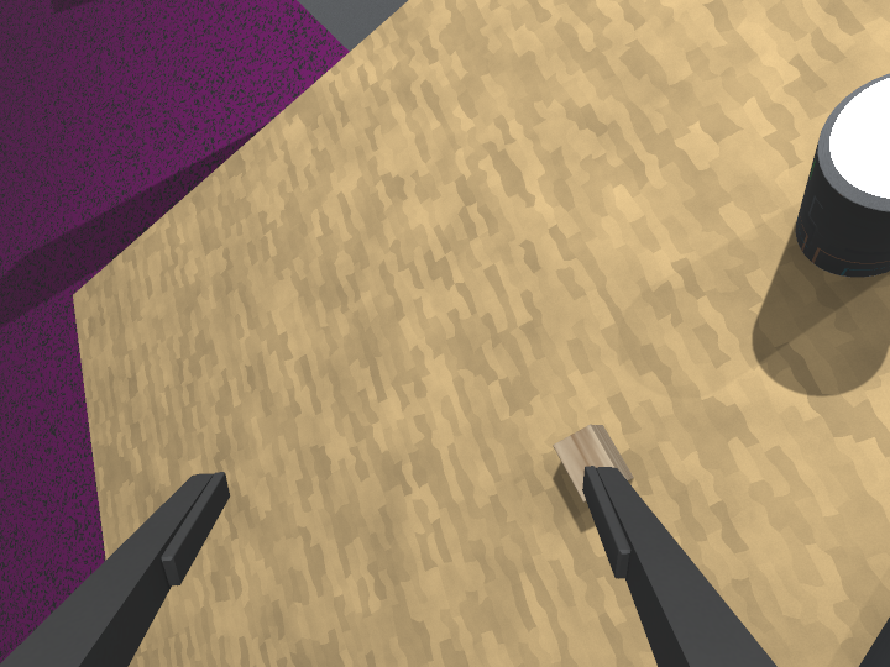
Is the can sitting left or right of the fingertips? right
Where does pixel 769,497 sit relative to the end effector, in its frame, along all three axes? right by 8.4 in, then down by 5.7 in, then forward by 6.8 in
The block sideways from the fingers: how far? right by 4.1 in
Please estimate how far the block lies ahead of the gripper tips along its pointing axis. 7.7 in
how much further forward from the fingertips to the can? 5.7 in
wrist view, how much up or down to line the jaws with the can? up by 1.9 in
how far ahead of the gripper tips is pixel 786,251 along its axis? 9.7 in
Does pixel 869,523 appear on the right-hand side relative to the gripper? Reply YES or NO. YES
